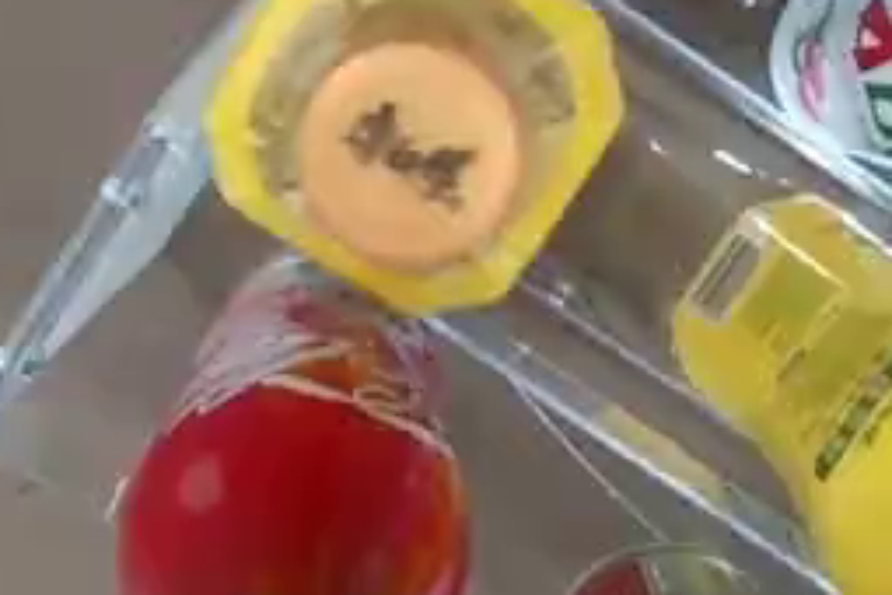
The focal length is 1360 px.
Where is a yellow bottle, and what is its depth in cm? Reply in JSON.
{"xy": [414, 110], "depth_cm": 16.7}
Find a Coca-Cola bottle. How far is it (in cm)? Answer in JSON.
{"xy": [288, 523], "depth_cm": 16.8}
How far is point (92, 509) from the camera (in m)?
0.512
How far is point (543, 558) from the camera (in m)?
0.504
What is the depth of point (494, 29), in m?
0.193
